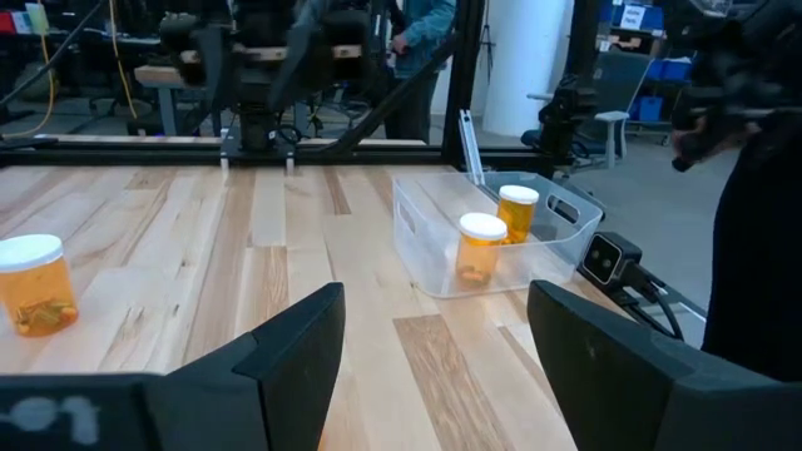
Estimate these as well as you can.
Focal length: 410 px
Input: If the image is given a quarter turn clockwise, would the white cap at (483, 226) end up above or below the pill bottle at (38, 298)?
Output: below
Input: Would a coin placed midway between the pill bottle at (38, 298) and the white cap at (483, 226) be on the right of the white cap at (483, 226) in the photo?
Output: no
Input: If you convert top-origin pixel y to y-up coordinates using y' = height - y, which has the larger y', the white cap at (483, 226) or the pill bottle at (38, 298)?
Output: the white cap
